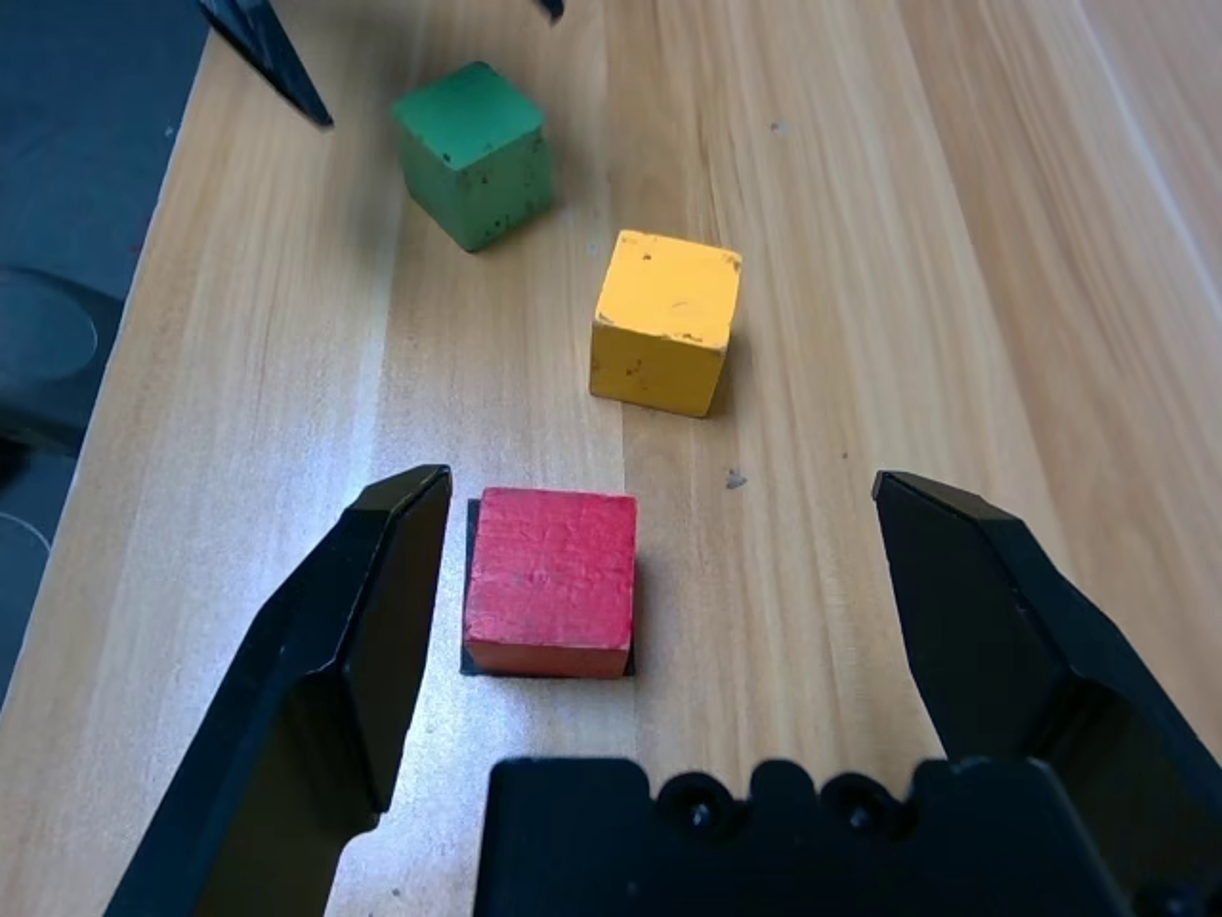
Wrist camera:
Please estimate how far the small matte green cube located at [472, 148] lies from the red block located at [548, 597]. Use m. 0.153
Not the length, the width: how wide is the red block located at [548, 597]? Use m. 0.040
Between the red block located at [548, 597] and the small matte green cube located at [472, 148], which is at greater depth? small matte green cube
